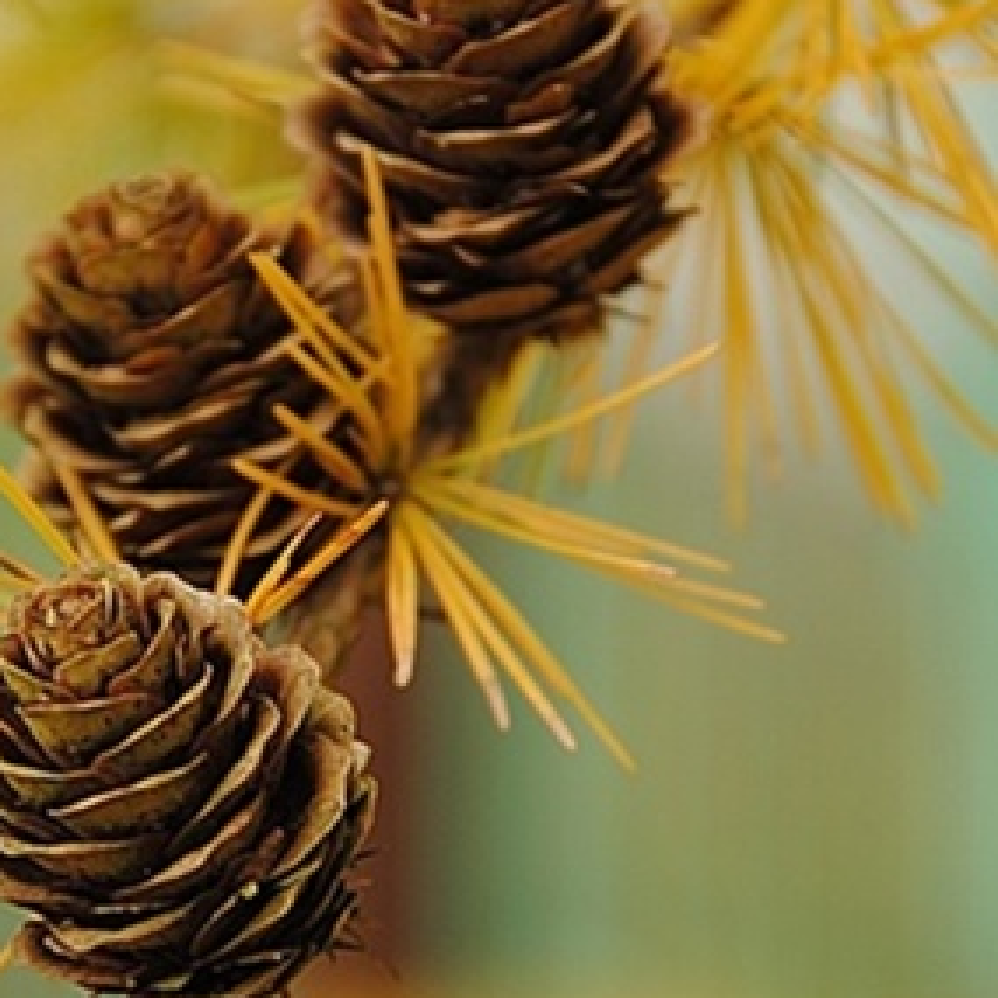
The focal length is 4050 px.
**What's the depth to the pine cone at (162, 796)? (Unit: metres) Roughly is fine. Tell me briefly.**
I'd say 0.24 meters.

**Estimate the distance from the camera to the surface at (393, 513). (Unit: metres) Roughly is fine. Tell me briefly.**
It's roughly 0.28 meters from the lens.

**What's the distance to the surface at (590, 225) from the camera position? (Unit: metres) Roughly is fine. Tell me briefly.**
Approximately 0.28 meters.

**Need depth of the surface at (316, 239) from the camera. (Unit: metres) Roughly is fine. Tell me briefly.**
Estimated at 0.29 meters.

